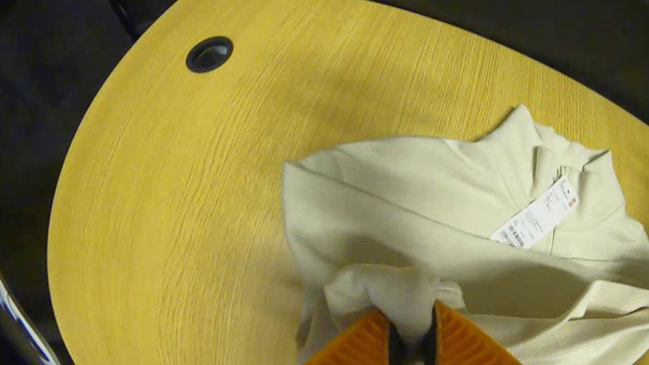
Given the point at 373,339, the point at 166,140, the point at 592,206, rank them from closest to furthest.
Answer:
the point at 373,339 < the point at 592,206 < the point at 166,140

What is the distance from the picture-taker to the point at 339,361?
0.088 m

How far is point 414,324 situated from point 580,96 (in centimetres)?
35.5

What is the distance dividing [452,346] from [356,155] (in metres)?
0.183

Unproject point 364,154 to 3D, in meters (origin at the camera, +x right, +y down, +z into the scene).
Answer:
(0.032, -0.026, 0.242)

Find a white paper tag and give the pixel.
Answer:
(539, 218)

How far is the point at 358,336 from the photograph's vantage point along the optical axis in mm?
104

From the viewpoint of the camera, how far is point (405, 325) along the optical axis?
0.356ft

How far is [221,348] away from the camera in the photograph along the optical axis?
0.257m

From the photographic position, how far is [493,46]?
0.273 meters

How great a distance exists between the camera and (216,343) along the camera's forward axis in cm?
25.8

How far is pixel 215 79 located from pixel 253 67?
4.7cm

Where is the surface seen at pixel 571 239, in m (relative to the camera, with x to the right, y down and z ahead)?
(0.235, 0.067, 0.212)

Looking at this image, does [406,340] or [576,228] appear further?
[576,228]

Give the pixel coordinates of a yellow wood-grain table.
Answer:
(179, 196)

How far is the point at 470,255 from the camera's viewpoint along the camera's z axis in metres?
0.213

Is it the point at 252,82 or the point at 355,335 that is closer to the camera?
the point at 355,335

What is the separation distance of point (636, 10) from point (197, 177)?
1.561 feet

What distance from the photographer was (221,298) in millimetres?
259
